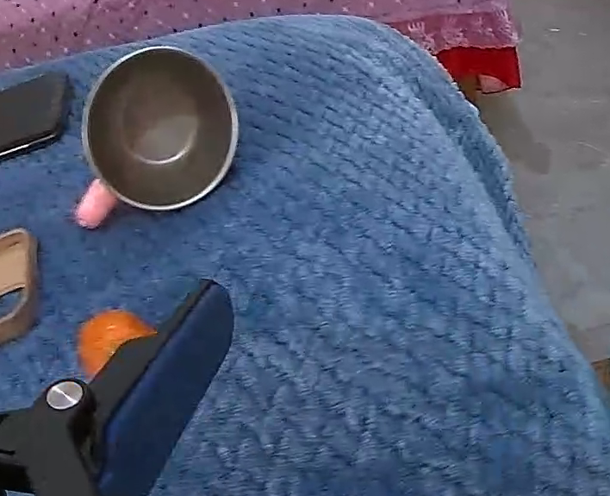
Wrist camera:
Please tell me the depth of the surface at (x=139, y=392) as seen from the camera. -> 0.084 meters
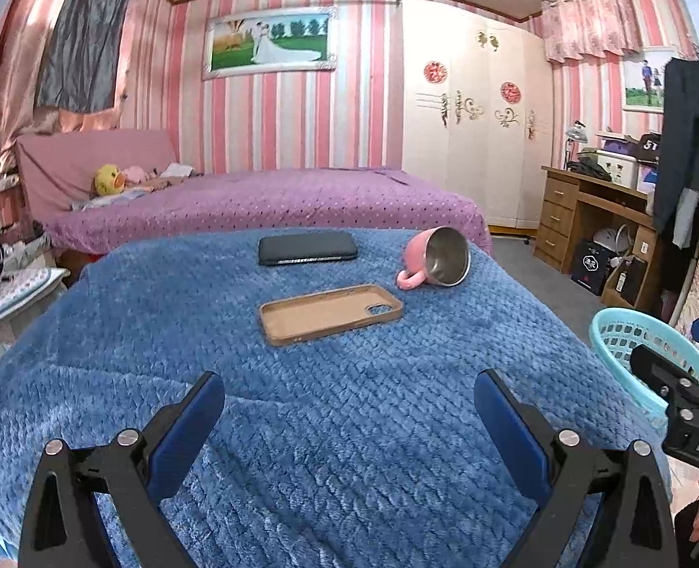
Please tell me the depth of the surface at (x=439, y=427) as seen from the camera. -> 0.193 meters
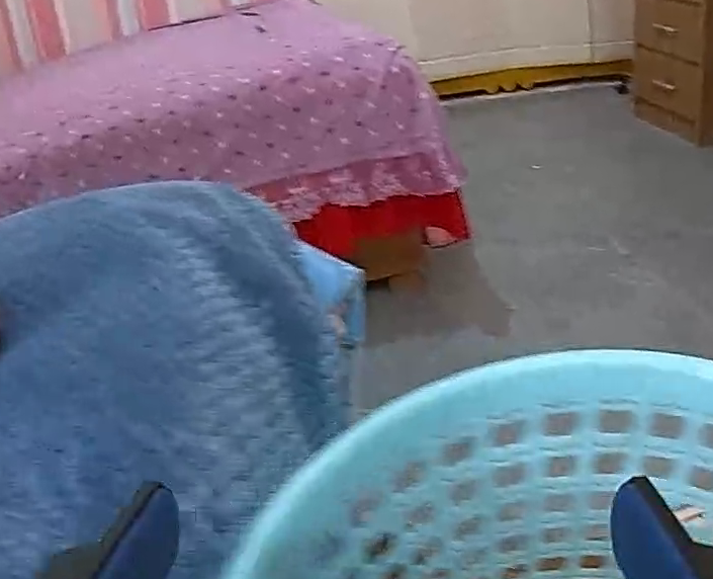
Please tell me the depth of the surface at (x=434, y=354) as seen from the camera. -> 1.073 meters
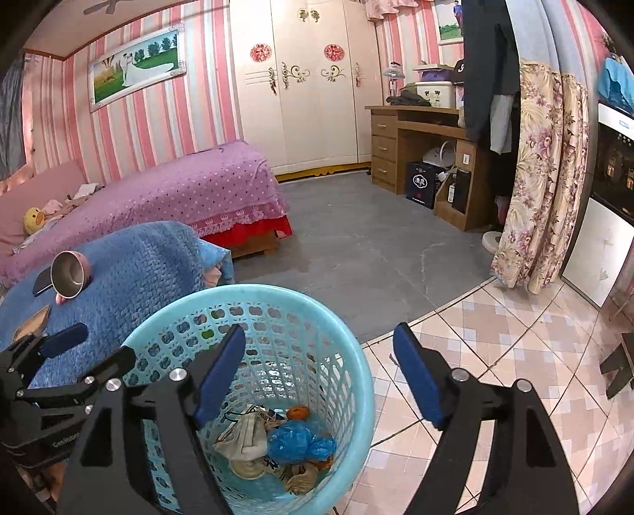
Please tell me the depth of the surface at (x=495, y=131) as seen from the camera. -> 0.782 meters
